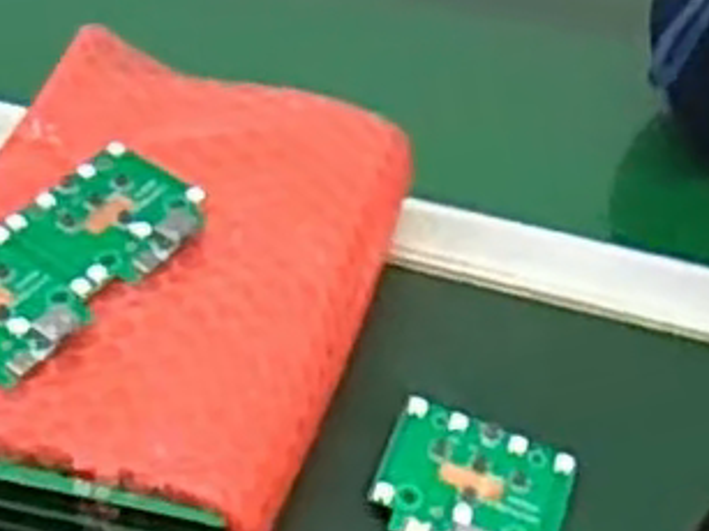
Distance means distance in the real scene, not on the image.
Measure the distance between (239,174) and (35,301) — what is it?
0.315ft

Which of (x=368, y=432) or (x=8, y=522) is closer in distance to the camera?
(x=8, y=522)

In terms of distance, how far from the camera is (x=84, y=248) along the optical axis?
1.554ft

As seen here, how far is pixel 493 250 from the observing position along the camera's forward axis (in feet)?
1.865

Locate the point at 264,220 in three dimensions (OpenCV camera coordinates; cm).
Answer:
(-3.1, -1.6, 49.7)

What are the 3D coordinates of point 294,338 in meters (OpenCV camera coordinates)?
(-0.019, 0.023, 0.456)

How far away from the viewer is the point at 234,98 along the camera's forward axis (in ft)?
1.793

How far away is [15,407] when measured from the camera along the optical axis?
42.5 centimetres

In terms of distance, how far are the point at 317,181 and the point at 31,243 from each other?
107 millimetres

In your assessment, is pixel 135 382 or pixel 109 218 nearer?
pixel 135 382

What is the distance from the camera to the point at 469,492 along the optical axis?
46.6 cm

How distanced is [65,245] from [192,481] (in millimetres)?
106

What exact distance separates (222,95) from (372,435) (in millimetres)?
147

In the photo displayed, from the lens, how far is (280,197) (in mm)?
506

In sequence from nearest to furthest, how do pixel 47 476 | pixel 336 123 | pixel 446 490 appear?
pixel 47 476 → pixel 446 490 → pixel 336 123

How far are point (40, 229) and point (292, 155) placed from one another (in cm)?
10.0

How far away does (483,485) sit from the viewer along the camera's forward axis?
0.469 metres

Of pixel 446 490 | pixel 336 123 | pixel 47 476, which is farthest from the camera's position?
pixel 336 123

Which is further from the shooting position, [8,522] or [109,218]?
[109,218]

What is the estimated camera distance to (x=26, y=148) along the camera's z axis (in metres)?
0.521

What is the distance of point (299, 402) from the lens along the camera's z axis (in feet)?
1.462

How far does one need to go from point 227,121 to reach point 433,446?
14.8 cm

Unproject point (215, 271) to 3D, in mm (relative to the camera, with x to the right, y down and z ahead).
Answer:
(-46, 2, 474)
